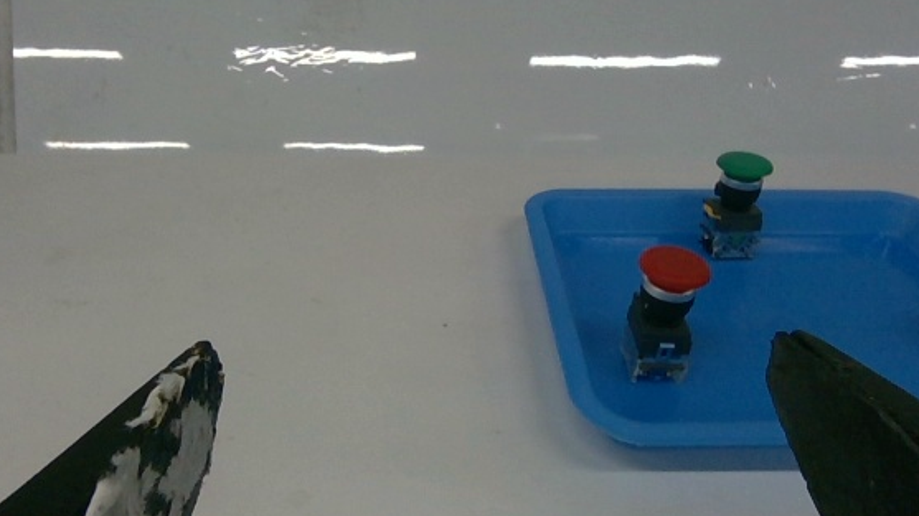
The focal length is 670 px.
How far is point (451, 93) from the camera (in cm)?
68.7
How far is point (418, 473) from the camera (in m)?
0.339
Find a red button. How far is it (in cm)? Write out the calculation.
Pixel: (672, 269)
Edge pixels: (642, 269), (710, 269)
Span in pixels = 710 - 642 = 68 px
Real span: about 3.7 cm
Distance from the camera = focal length * real span / span in pixels = 670 * 3.7 / 68 = 36.5 cm
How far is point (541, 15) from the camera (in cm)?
67.7
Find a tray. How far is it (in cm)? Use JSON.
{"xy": [852, 269], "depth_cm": 49.7}
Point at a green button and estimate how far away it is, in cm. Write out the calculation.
Pixel: (746, 167)
Edge pixels: (720, 167), (772, 167)
Span in pixels = 772 - 720 = 52 px
Real span: about 3.8 cm
Distance from the camera = focal length * real span / span in pixels = 670 * 3.8 / 52 = 49.0 cm
